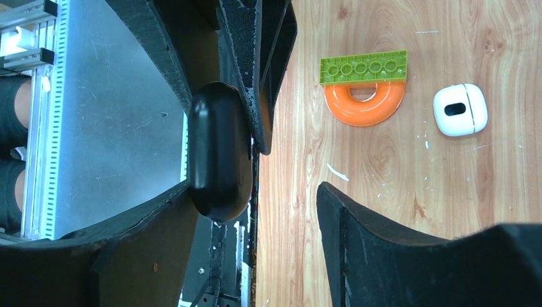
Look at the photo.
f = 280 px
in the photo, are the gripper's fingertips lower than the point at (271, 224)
no
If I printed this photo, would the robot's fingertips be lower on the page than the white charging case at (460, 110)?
yes
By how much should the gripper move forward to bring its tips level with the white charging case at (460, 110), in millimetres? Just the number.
132
